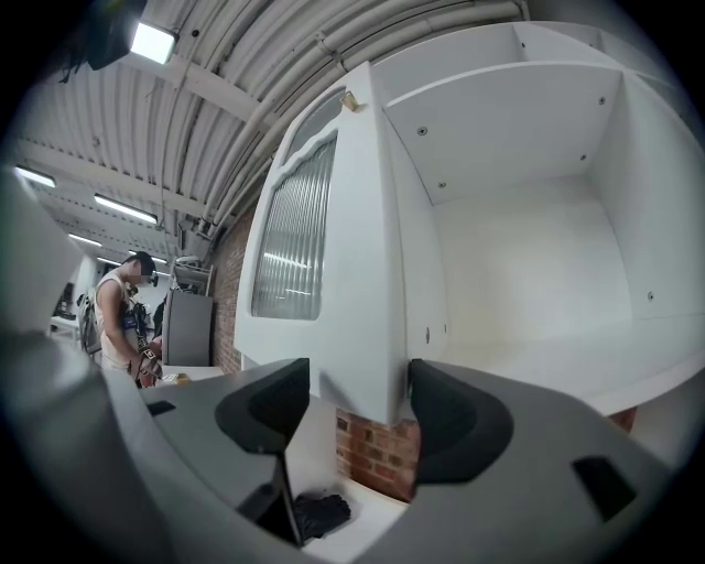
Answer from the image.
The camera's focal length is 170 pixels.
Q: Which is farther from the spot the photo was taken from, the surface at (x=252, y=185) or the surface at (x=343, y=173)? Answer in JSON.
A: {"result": "surface at (x=252, y=185)"}
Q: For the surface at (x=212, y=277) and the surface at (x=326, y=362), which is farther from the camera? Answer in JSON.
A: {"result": "surface at (x=212, y=277)"}
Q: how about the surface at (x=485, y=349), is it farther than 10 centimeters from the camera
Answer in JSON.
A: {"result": true}
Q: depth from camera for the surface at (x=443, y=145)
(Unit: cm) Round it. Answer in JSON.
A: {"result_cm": 21}
